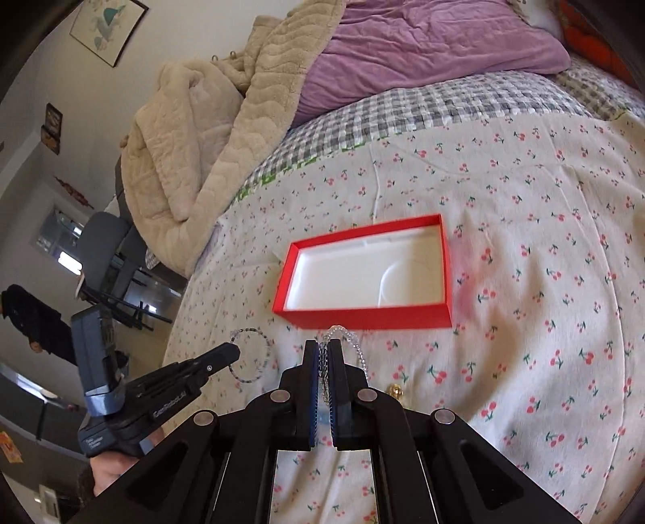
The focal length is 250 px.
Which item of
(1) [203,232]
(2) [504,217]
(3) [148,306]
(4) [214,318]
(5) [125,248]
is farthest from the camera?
(3) [148,306]

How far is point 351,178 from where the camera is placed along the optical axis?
370 millimetres

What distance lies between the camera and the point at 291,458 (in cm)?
22.3

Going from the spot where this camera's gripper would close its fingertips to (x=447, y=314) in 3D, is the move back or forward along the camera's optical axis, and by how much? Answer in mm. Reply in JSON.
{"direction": "forward", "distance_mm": 55}

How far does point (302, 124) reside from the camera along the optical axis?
57.1cm

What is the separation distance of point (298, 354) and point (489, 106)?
46.5 centimetres

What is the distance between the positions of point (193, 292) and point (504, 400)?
60.9 centimetres

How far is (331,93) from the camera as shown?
0.47 meters

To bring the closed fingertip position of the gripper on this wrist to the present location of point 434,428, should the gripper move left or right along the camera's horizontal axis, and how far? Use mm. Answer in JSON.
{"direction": "right", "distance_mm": 30}

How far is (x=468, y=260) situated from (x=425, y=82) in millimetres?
448

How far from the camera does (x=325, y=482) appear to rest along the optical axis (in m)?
0.19

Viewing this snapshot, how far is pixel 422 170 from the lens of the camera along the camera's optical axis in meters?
0.31

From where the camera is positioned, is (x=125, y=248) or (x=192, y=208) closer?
(x=192, y=208)

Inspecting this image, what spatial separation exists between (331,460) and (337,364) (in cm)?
17.9

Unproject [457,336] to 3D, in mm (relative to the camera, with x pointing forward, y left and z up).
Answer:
(201, -123, -49)

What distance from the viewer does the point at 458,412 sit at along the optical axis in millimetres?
163

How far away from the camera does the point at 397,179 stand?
0.33 metres

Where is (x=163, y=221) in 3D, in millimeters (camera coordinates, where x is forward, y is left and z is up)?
(754, 586, 228)

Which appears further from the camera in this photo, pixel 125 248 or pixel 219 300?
pixel 125 248

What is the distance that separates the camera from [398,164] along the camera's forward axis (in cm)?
32.5

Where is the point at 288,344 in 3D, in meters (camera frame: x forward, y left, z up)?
(0.298, 0.043, -0.075)

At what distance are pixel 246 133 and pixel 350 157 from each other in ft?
1.27

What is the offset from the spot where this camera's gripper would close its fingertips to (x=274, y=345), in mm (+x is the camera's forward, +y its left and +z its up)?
(177, 64, -42)

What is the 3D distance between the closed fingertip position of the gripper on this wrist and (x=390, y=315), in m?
0.10

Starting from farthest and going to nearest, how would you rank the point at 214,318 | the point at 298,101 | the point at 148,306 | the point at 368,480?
1. the point at 148,306
2. the point at 298,101
3. the point at 214,318
4. the point at 368,480

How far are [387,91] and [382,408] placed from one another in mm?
585

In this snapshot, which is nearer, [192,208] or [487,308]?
[487,308]
